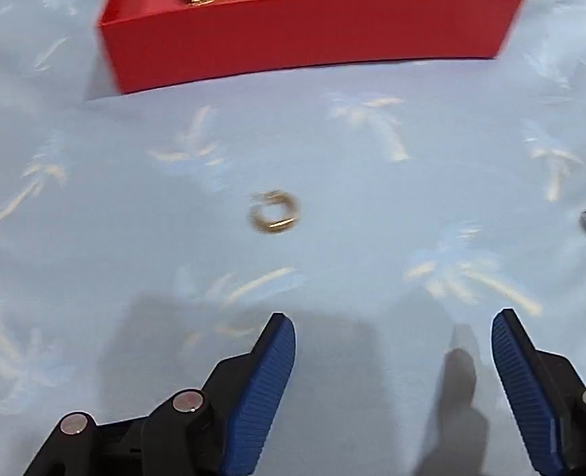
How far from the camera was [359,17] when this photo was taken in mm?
198

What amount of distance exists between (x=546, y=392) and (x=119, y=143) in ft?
0.659

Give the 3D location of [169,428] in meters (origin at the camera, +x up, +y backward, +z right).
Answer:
(-0.037, -0.074, -0.026)

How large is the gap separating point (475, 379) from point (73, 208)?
0.577ft

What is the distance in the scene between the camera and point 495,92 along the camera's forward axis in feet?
0.711

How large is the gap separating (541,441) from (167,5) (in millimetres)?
321

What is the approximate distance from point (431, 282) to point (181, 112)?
0.148 m

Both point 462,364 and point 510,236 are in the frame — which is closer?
point 462,364

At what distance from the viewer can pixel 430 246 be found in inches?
6.18

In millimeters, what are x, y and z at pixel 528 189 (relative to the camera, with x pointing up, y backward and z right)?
(23, -174, 110)

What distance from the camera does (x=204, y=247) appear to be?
15.9 centimetres

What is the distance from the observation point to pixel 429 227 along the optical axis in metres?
0.162

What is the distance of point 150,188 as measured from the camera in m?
0.176

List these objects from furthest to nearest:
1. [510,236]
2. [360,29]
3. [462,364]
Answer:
[360,29] → [510,236] → [462,364]

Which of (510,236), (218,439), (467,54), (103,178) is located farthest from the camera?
(467,54)

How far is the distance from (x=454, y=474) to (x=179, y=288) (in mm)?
111

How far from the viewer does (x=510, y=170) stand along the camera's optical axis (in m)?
0.181

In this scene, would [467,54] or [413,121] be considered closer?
[413,121]

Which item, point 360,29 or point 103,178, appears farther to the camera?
point 360,29

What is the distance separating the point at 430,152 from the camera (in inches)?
7.38

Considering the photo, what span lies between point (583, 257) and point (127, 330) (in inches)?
7.34

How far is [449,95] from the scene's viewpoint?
213mm

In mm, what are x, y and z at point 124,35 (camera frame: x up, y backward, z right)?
(99, -185, -92)
